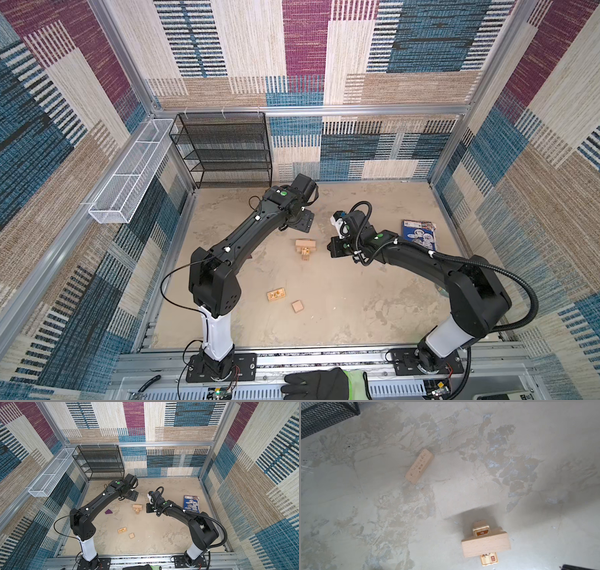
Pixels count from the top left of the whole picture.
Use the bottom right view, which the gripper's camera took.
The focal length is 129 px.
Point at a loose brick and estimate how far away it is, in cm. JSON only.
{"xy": [419, 468], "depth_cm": 28.0}
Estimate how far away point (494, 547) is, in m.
0.206
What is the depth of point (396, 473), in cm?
30.1
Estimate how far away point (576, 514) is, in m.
0.245
